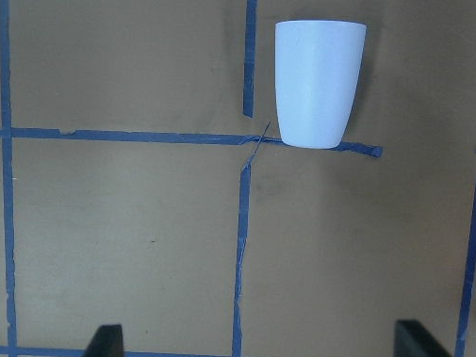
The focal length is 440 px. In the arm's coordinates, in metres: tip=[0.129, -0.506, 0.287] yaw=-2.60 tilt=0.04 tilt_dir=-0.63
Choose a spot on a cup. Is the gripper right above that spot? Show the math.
Cup: at (319, 53)
Where the gripper would land: (241, 211)
Error right in the image: about 0.065 m
Error up in the image: about 0.143 m
Image right, in the arm's axes = (cos(yaw), sin(yaw)) = (cos(-2.60), sin(-2.60)) = (-0.857, -0.516)
Image up, in the arm's axes = (-sin(yaw), cos(yaw)) = (0.516, -0.857)
Move = error right * image right + error up * image up = 0.065 * (-0.857, -0.516) + 0.143 * (0.516, -0.857) = (0.018, -0.156) m
Goal = tip + move = (0.129, -0.506) + (0.018, -0.156) = (0.147, -0.662) m
Distance to move = sqrt(0.018^2 + (-0.156)^2) = 0.157 m
Lined up (within 0.02 m)? 0.157 >= 0.02, so no
